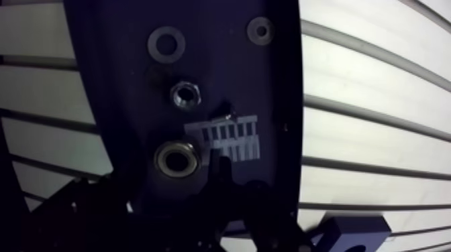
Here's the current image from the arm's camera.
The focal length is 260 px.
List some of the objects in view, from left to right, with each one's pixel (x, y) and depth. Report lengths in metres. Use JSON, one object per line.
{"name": "metal washer", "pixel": [177, 35], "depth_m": 0.143}
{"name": "metal hex nut", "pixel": [186, 96], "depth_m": 0.160}
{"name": "metal washer", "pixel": [187, 149], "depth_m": 0.172}
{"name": "dark blue tray", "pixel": [247, 54], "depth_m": 0.153}
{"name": "metal washer", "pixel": [264, 22], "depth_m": 0.143}
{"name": "dark blue block", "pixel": [337, 234], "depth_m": 0.222}

